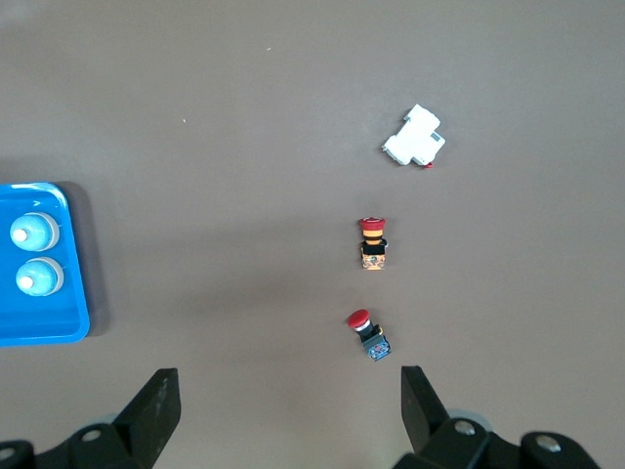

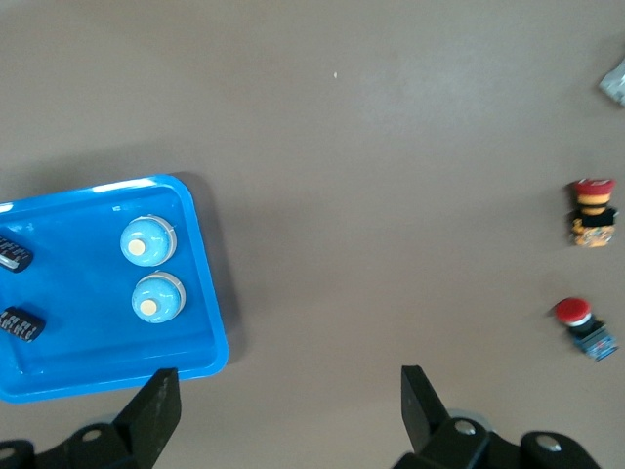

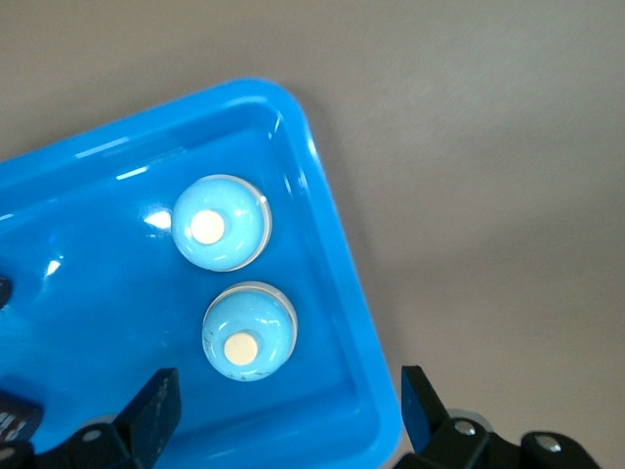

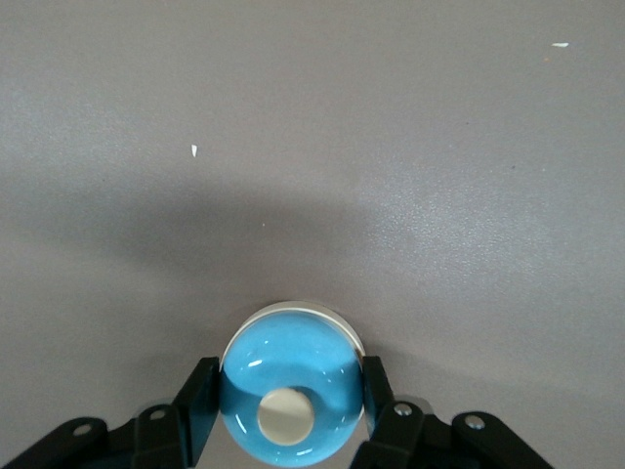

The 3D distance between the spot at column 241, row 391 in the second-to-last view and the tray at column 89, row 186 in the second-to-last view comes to 7.1 in.
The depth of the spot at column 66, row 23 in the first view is 22.1 in.
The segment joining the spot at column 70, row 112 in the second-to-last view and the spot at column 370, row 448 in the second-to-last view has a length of 12.0 in.
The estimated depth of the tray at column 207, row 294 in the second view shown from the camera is 18.3 in.
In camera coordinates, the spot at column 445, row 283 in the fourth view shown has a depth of 6.5 in.
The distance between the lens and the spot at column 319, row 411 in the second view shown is 20.9 in.
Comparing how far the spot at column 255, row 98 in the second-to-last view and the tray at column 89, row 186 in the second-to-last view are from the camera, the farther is the tray at column 89, row 186 in the second-to-last view.
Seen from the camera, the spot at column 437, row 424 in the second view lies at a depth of 4.4 in.
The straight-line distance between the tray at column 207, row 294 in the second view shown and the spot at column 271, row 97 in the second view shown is 9.9 in.
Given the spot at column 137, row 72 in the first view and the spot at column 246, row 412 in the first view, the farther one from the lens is the spot at column 246, row 412 in the first view.
